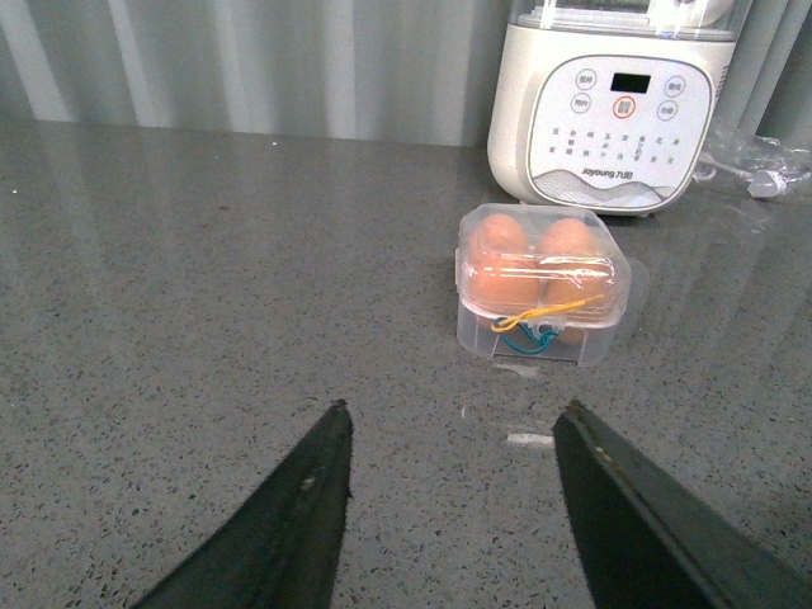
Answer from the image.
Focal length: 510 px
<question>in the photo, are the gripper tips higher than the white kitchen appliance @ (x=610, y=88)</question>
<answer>No.</answer>
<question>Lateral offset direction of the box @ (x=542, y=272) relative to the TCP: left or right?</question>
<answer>Right.</answer>
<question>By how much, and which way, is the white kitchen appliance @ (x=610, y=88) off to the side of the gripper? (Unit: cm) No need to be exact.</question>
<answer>Right by 17 cm.</answer>
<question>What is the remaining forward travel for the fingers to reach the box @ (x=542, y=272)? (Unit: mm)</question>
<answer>189 mm.</answer>
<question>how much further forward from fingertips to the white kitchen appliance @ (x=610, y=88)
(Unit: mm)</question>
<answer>393 mm.</answer>
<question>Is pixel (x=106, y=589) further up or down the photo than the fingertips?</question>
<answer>Down.</answer>
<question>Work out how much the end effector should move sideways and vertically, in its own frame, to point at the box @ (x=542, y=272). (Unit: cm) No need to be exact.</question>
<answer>Right by 7 cm, down by 6 cm.</answer>
